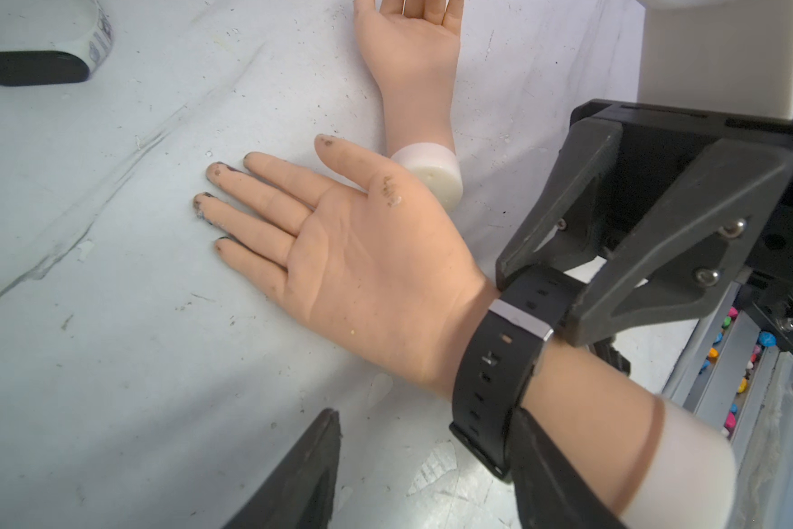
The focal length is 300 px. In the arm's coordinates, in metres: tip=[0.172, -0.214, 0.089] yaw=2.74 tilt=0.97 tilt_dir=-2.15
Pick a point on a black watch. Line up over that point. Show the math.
Black watch: at (497, 370)
Spot straight below the gripper: (391, 425)
Offset right in the image ≈ 0.020 m
Offset up in the image ≈ 0.015 m
Image right, in the arm's axes = (cos(yaw), sin(yaw)) = (cos(2.74), sin(2.74)) = (-0.920, 0.391)
Image up, in the arm's axes = (-sin(yaw), cos(yaw)) = (-0.391, -0.920)
Move = offset right × image right + offset up × image up = 0.020 × (-0.920, 0.391) + 0.015 × (-0.391, -0.920) = (-0.024, -0.006) m
Goal = tip + move = (0.172, -0.214) + (-0.024, -0.006) = (0.148, -0.220) m
Length of the move = √((-0.024)² + (-0.006)²) = 0.025 m
Already lined up (within 0.02 m)? 0.025 ≥ 0.02, so no
